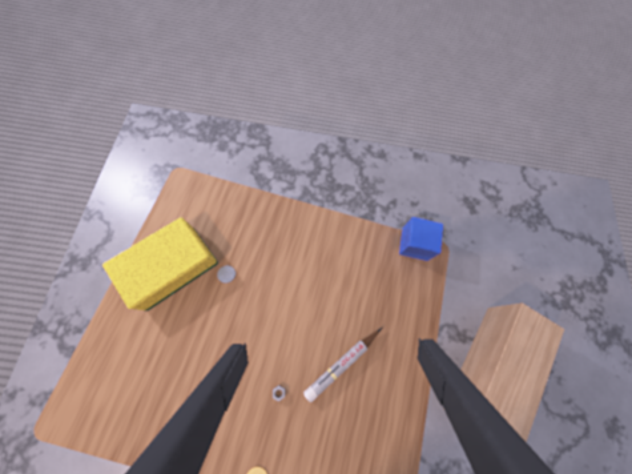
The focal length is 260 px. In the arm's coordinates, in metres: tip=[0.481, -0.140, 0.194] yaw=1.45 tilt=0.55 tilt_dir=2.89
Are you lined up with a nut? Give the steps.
Nut: at (276, 396)
Spot straight below the gripper: (319, 339)
Error right in the picture ≈ -0.048 m
Error up in the picture ≈ -0.056 m
Picture right, in the arm's axes = (cos(yaw), sin(yaw)) = (cos(1.45), sin(1.45)) = (0.121, 0.993)
Picture up, in the arm's axes = (-sin(yaw), cos(yaw)) = (-0.993, 0.121)
Move = error right × picture right + error up × picture up = -0.048 × (0.121, 0.993) + (-0.056) × (-0.993, 0.121) = (0.050, -0.054) m
Goal = tip + move = (0.481, -0.140) + (0.050, -0.054) = (0.531, -0.194) m
Length of the move = √(0.050² + (-0.054)²) = 0.074 m
Lined up (within 0.02 m)? 0.074 ≥ 0.02, so no
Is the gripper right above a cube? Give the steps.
Cube: at (421, 238)
Spot straight below the gripper: (319, 339)
Error right in the picture ≈ 0.120 m
Error up in the picture ≈ 0.110 m
Picture right, in the arm's axes = (cos(yaw), sin(yaw)) = (cos(1.45), sin(1.45)) = (0.121, 0.993)
Picture up, in the arm's axes = (-sin(yaw), cos(yaw)) = (-0.993, 0.121)
Move = error right × picture right + error up × picture up = 0.120 × (0.121, 0.993) + 0.110 × (-0.993, 0.121) = (-0.095, 0.132) m
Goal = tip + move = (0.481, -0.140) + (-0.095, 0.132) = (0.386, -0.008) m
Length of the move = √((-0.095)² + 0.132²) = 0.163 m
Lined up (within 0.02 m)? 0.163 ≥ 0.02, so no
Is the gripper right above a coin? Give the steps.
Coin: at (226, 274)
Spot straight below the gripper: (319, 339)
Error right in the picture ≈ -0.110 m
Error up in the picture ≈ 0.077 m
Picture right, in the arm's axes = (cos(yaw), sin(yaw)) = (cos(1.45), sin(1.45)) = (0.121, 0.993)
Picture up, in the arm's axes = (-sin(yaw), cos(yaw)) = (-0.993, 0.121)
Move = error right × picture right + error up × picture up = -0.110 × (0.121, 0.993) + 0.077 × (-0.993, 0.121) = (-0.090, -0.100) m
Goal = tip + move = (0.481, -0.140) + (-0.090, -0.100) = (0.391, -0.240) m
Length of the move = √((-0.090)² + (-0.100)²) = 0.135 m
Lined up (within 0.02 m)? 0.135 ≥ 0.02, so no
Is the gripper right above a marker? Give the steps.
Marker: at (339, 366)
Spot straight below the gripper: (319, 339)
Error right in the picture ≈ 0.022 m
Error up in the picture ≈ -0.029 m
Picture right, in the arm's axes = (cos(yaw), sin(yaw)) = (cos(1.45), sin(1.45)) = (0.121, 0.993)
Picture up, in the arm's axes = (-sin(yaw), cos(yaw)) = (-0.993, 0.121)
Move = error right × picture right + error up × picture up = 0.022 × (0.121, 0.993) + (-0.029) × (-0.993, 0.121) = (0.031, 0.018) m
Goal = tip + move = (0.481, -0.140) + (0.031, 0.018) = (0.512, -0.122) m
Length of the move = √(0.031² + 0.018²) = 0.036 m
Lined up (within 0.02 m)? 0.036 ≥ 0.02, so no
